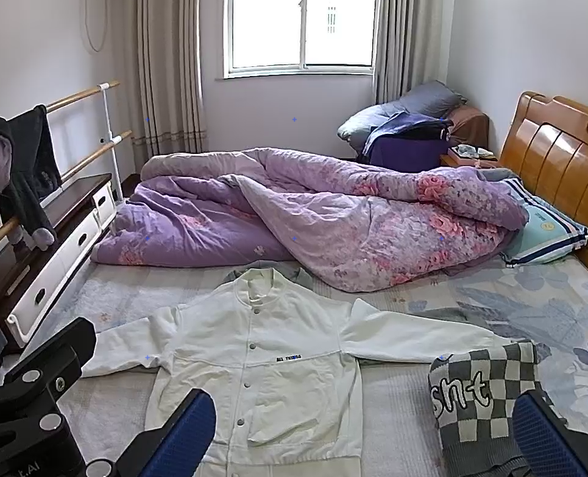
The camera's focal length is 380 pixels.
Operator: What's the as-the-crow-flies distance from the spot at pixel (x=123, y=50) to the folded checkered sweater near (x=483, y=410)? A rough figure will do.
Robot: ~351 cm
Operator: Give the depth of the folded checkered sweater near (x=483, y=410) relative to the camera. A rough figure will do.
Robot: ~55 cm
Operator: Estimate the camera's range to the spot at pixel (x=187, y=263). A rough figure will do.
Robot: ~114 cm
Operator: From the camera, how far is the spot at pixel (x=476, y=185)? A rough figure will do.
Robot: ~106 cm
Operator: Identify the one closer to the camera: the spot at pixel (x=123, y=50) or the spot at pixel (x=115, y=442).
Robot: the spot at pixel (x=115, y=442)
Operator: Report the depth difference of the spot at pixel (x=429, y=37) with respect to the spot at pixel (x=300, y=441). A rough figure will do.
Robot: ~212 cm
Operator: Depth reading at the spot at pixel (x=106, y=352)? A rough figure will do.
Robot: ~82 cm
